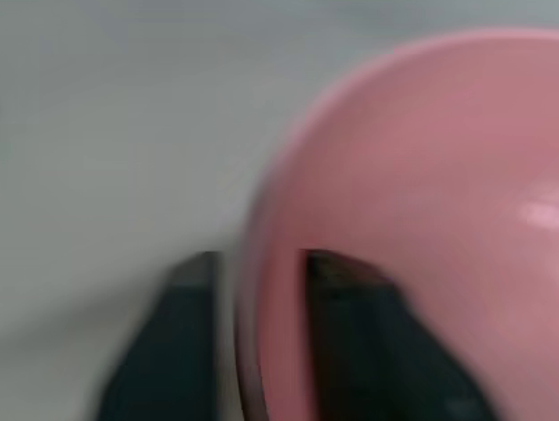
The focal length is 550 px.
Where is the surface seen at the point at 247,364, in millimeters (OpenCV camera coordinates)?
(-5, 23, 81)

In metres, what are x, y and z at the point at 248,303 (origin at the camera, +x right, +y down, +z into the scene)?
(-0.005, 0.015, 0.086)

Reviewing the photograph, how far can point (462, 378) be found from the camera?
0.070m

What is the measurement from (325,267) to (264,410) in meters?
0.023

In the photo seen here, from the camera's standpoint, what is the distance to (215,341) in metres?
0.070

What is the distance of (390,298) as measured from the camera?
0.259 ft

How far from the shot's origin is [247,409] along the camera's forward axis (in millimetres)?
78

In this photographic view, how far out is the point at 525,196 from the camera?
0.453 feet

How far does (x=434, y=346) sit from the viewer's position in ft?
0.240

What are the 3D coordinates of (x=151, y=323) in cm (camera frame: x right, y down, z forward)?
(-1.7, 1.5, 7.3)

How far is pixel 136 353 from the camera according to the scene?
2.69 inches

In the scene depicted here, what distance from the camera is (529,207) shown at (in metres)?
0.139

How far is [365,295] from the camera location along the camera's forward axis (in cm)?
7.9
